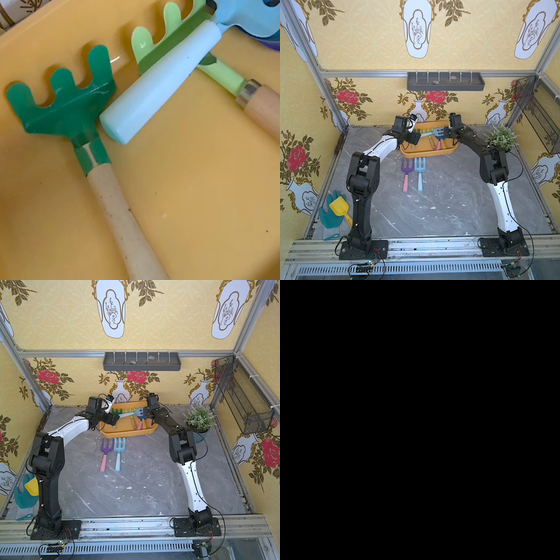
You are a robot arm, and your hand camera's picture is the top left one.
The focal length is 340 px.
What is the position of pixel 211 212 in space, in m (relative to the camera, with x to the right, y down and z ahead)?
(0.045, 0.042, 0.228)

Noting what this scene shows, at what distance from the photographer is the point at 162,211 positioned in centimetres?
23.0

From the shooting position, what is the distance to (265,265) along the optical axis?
0.22m

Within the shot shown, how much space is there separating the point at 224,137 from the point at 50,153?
12.2 centimetres

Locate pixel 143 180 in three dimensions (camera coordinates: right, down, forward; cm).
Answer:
(0.2, 2.4, 23.5)

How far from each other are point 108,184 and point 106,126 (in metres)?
0.04

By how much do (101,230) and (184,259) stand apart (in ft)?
0.18

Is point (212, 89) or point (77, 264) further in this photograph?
point (212, 89)

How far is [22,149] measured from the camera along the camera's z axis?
0.24m

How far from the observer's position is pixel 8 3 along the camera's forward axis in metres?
0.28

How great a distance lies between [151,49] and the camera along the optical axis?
9.76 inches

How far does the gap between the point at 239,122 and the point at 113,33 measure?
106 millimetres

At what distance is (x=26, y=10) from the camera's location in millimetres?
294

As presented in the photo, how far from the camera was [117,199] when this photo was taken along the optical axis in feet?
0.71

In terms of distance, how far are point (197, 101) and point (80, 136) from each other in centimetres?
8.7

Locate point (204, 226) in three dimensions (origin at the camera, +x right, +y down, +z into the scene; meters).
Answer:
(0.040, 0.049, 0.226)

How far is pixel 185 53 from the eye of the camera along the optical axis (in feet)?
0.77

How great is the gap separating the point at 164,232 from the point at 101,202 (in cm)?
4.4

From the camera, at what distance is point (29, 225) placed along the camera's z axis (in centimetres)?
23.1
